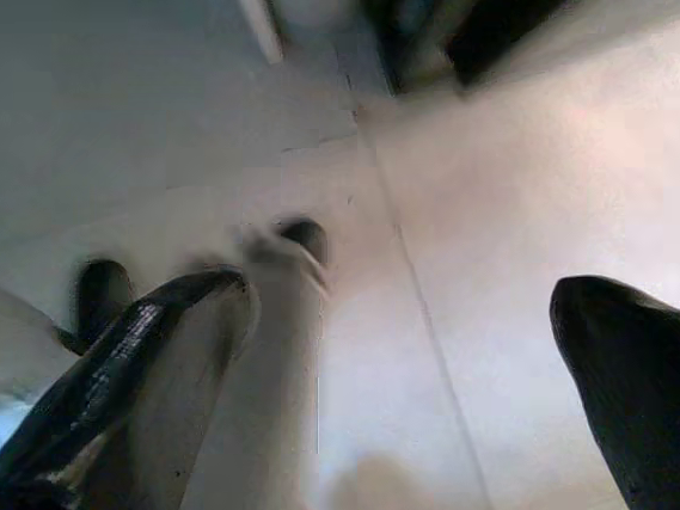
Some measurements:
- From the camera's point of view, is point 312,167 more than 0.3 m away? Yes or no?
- Yes
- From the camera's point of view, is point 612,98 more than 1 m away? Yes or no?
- No
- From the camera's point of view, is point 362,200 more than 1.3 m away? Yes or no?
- No
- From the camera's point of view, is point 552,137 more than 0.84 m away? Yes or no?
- No
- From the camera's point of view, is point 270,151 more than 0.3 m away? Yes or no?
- Yes
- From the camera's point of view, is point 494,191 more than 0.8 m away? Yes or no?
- No
